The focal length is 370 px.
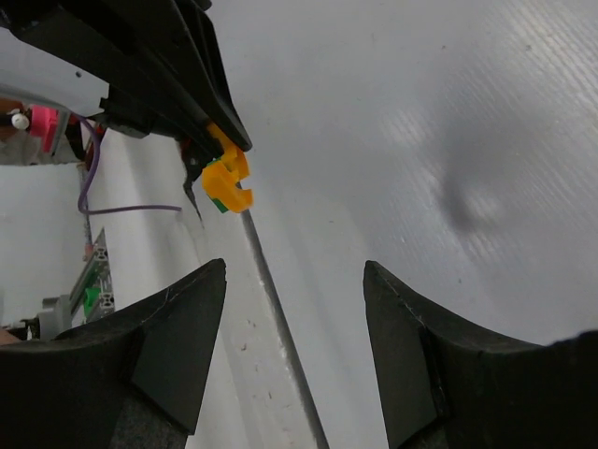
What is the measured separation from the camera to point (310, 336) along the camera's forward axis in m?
0.376

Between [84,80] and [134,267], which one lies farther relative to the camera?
[134,267]

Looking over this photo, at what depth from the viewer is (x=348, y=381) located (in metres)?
0.338

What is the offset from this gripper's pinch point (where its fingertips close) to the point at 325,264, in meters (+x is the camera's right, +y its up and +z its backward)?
(0.024, -0.023, -0.217)

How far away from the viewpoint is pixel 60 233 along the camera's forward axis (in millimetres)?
2191

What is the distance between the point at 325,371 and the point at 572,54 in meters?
0.319

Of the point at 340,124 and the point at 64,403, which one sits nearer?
the point at 64,403

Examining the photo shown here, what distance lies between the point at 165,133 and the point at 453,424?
56.9 centimetres

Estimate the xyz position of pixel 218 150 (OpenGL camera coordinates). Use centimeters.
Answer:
(-5.2, 4.2, -21.4)

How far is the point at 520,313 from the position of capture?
240 millimetres

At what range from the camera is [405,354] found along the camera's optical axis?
8.4cm

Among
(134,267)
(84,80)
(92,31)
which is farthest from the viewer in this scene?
(134,267)

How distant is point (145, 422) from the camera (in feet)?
0.255

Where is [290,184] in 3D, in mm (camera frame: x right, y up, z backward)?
(-18, 43, -412)

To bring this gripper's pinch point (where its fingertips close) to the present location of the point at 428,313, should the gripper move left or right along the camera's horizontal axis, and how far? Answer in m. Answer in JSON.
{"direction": "right", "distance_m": 0.035}

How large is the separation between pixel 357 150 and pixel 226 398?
0.365m

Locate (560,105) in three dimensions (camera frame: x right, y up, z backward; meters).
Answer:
(0.162, 0.075, -0.231)

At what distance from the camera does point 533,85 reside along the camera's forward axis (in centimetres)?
24.3

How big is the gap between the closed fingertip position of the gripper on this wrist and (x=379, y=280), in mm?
42

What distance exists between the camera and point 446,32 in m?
0.289

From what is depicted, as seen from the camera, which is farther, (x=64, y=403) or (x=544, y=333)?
(x=544, y=333)

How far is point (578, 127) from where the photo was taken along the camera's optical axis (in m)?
0.223

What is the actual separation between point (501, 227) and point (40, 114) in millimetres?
1496

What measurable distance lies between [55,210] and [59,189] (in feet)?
0.575

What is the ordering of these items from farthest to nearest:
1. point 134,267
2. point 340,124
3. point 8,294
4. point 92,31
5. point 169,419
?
point 8,294 > point 134,267 > point 340,124 > point 92,31 > point 169,419

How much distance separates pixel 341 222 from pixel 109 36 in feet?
0.821

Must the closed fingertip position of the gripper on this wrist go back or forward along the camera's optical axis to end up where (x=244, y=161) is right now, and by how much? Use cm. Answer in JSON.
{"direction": "forward", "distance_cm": 6.4}
